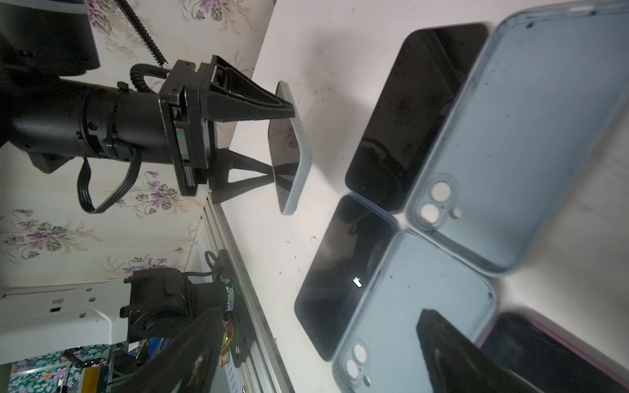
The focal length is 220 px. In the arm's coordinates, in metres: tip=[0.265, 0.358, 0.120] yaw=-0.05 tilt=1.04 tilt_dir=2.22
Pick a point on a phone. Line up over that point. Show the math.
Phone: at (289, 143)
Where the gripper would land: (423, 292)
Error right in the picture: about -0.078 m
Error up in the picture: about 0.118 m
Picture right, in the arm's axes = (cos(yaw), sin(yaw)) = (cos(-0.05), sin(-0.05)) = (0.999, -0.050)
Picture up, in the arm's axes = (-sin(yaw), cos(yaw)) = (0.050, 0.999)
Move = error right * picture right + error up * picture up = -0.078 * (0.999, -0.050) + 0.118 * (0.050, 0.999) = (-0.072, 0.122) m
Target = tip + move = (0.265, 0.358) + (-0.072, 0.122) = (0.193, 0.480) m
Distance to move = sqrt((-0.072)^2 + 0.122^2) = 0.142 m
Lined up before moving (within 0.02 m)? 0.142 >= 0.02, so no
